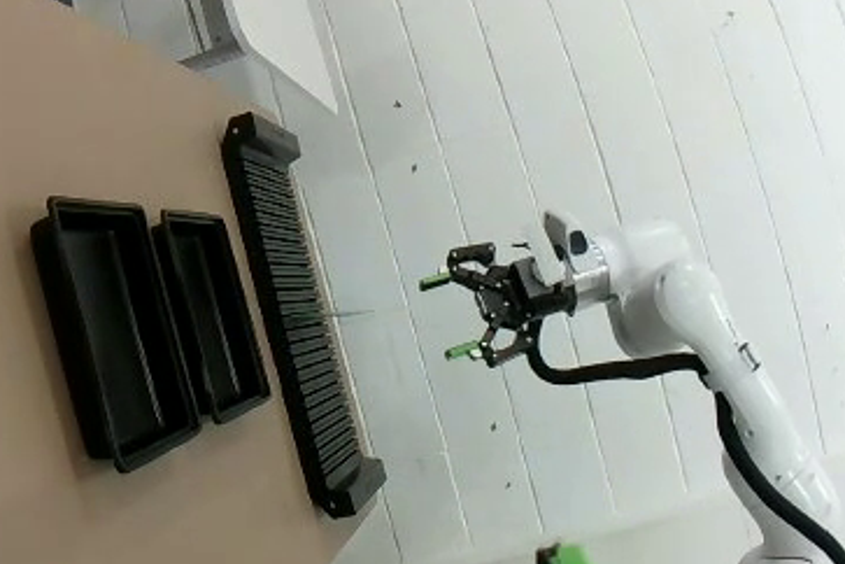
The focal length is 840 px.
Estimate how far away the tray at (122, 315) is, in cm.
59.6
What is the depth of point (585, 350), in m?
2.057
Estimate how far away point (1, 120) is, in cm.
54.3
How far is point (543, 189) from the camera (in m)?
2.067
